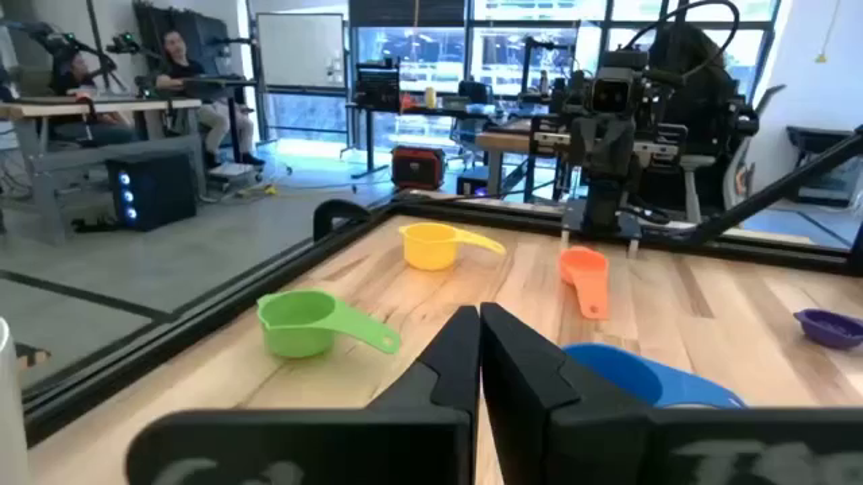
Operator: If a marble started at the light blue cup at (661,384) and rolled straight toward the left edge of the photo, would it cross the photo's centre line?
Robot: yes
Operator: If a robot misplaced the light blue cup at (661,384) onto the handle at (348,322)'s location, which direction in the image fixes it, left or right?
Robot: right
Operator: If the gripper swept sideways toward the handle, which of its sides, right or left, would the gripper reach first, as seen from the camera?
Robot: right
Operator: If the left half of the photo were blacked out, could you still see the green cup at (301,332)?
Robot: no
